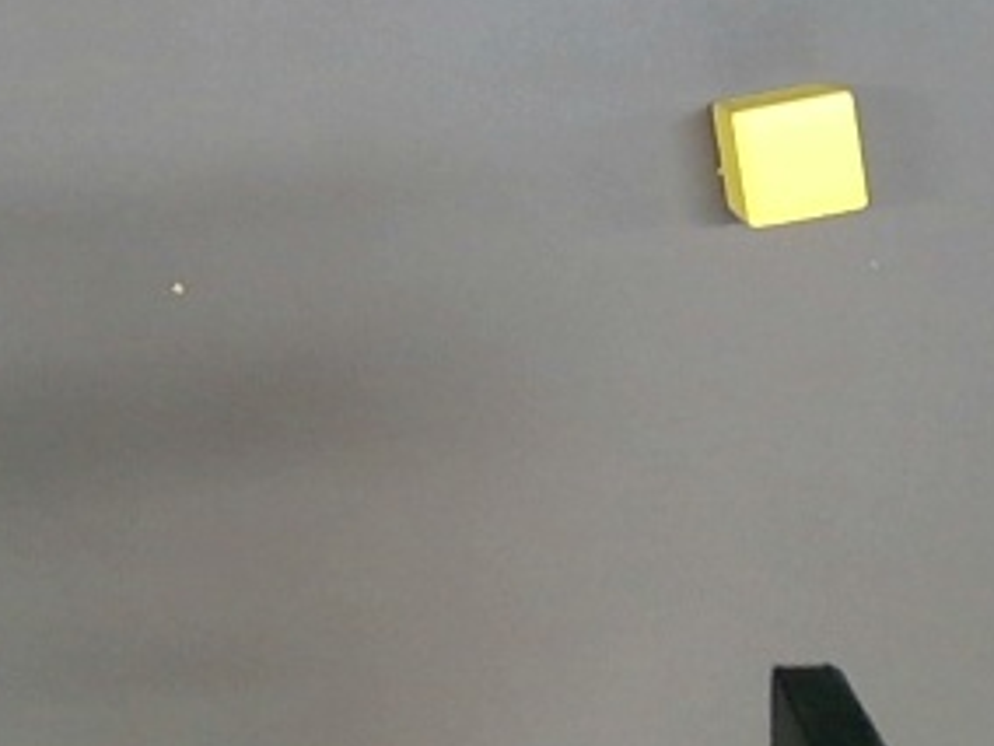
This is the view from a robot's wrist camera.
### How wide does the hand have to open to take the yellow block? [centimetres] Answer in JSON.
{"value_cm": 5.6}

